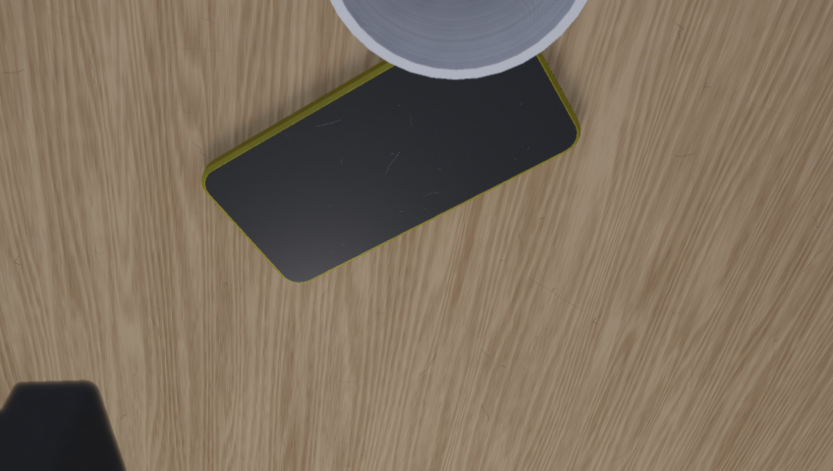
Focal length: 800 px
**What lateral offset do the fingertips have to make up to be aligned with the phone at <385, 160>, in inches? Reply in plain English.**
Estimate: 0.7 inches to the left.

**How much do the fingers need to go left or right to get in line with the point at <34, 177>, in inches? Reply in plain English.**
Roughly 7.0 inches to the left for the point at <34, 177>.

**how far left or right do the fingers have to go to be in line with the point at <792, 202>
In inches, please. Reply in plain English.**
6.8 inches to the right, approximately.

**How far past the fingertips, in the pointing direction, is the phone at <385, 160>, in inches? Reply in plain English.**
About 10.0 inches along the axis.

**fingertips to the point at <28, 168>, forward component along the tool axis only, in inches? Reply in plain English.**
10.3 inches forward.

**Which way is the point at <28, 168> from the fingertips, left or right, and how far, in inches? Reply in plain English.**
Just about 7.1 inches to the left.

